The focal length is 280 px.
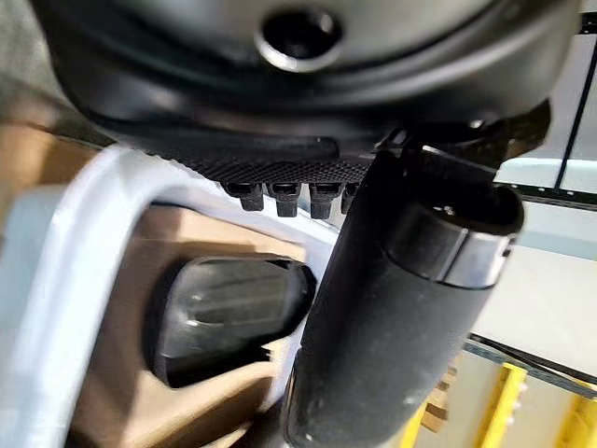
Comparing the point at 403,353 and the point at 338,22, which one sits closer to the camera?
the point at 338,22

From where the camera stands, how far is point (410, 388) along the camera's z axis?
0.230ft

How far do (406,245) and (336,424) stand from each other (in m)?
0.055

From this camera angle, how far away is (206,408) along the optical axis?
0.328 meters

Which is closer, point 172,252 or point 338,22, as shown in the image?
point 338,22

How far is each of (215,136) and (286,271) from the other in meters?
0.324

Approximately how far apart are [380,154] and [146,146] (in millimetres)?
51

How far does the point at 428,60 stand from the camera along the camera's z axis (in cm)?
4.4

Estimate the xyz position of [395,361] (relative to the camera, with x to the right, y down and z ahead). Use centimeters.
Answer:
(2.0, 3.0, 6.7)

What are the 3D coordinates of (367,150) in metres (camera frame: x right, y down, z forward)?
(0.012, -0.018, 0.061)

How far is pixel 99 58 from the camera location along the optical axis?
4.7cm

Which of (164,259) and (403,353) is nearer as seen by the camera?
(403,353)

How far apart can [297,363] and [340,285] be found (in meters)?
0.032

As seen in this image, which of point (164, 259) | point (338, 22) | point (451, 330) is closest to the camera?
point (338, 22)

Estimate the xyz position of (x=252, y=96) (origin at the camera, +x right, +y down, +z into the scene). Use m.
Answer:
(-0.011, -0.025, 0.052)

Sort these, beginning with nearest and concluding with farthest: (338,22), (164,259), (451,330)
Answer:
(338,22)
(451,330)
(164,259)

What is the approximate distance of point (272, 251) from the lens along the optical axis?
36.5 cm

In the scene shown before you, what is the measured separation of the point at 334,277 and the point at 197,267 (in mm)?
234

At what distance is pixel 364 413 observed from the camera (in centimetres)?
7.4

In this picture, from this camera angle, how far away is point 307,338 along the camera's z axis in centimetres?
7.8

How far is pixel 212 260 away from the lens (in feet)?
0.924

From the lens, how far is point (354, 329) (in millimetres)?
66
